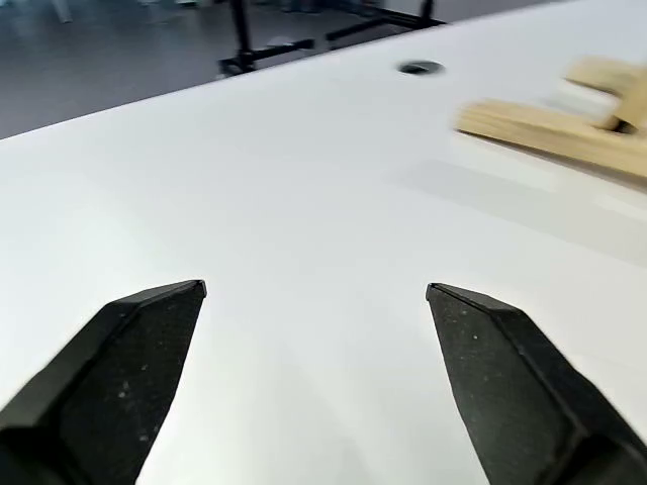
Looking through the camera, point x=470, y=340 is about 7.4 centimeters away.
Of point x=156, y=384 and point x=260, y=385, the lower depth value goes to point x=156, y=384.
Relative to the camera, point x=523, y=335 sits at a depth of 6.2 centimeters.
The estimated depth of point x=630, y=333 from the camera is 16.5 centimeters.
